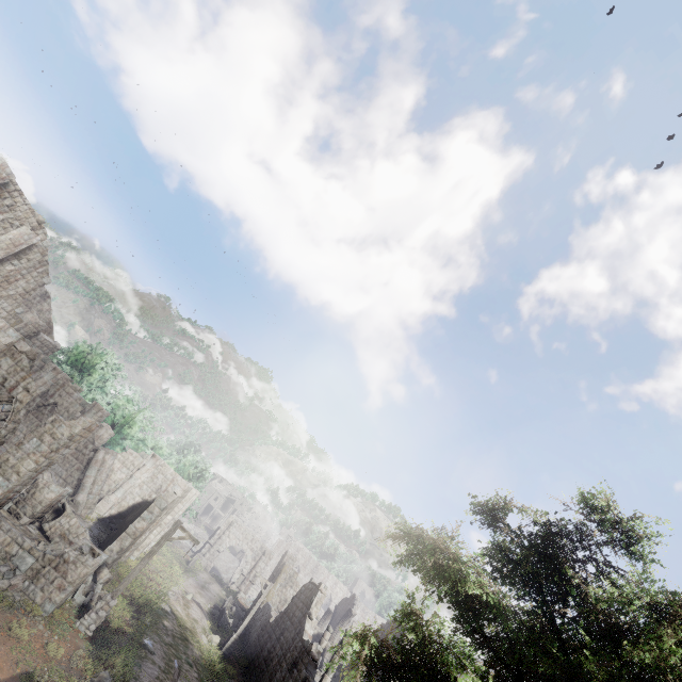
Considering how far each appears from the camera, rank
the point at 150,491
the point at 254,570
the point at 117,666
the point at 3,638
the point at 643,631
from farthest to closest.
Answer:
the point at 254,570 > the point at 150,491 > the point at 117,666 > the point at 3,638 > the point at 643,631

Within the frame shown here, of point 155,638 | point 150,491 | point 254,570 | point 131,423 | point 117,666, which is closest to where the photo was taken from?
point 117,666

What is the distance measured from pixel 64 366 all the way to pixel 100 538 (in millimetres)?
21778

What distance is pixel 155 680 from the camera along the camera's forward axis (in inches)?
564

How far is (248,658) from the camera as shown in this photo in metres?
25.0

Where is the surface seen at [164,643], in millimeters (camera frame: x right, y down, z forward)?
(-9164, 15698, 17719)

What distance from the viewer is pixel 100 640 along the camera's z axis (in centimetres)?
1395

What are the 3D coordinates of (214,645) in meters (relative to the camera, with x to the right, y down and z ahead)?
(-8.52, 20.53, 23.02)

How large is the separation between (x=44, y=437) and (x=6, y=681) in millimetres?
8411

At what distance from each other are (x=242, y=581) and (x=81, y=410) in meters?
29.0

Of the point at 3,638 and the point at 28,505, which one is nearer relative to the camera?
the point at 3,638

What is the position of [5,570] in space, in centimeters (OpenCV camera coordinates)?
(-1246, 854, 1268)

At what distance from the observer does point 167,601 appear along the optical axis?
22.9m

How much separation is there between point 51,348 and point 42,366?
6.25 m

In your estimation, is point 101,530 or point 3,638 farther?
point 101,530

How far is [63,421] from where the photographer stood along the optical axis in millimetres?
15305

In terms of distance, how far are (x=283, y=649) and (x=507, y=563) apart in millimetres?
17106

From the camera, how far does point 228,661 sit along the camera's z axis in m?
22.1

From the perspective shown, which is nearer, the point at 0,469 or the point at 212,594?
the point at 0,469

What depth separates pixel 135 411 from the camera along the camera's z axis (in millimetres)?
35938

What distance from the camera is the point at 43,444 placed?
1473cm

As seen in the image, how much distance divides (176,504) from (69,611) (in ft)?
39.5

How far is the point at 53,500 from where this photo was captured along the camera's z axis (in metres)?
18.1
